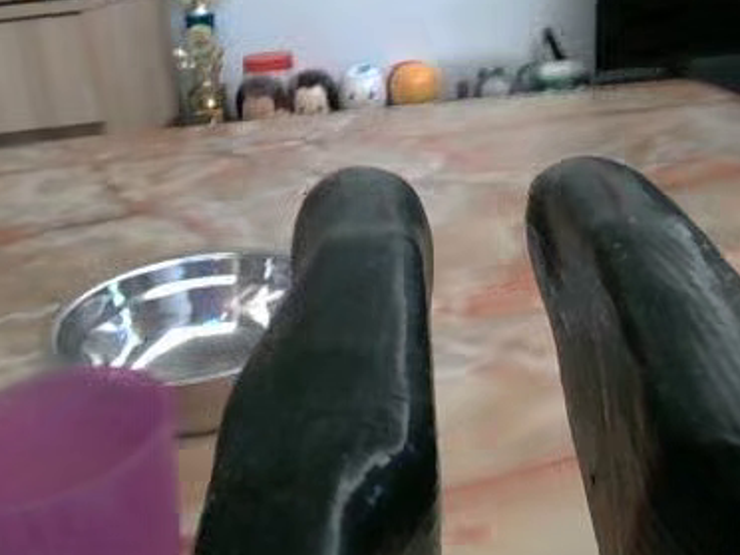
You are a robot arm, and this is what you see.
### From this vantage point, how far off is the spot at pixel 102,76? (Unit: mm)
Approx. 1103 millimeters

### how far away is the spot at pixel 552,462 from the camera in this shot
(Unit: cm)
Approx. 36.0 centimeters

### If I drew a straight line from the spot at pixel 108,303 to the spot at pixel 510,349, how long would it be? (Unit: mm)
Approx. 225 millimeters

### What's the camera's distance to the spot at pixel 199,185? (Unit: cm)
Approx. 79.5 centimeters

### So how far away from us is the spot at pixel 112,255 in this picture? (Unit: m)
Approx. 0.637 meters

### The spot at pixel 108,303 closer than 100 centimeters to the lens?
Yes

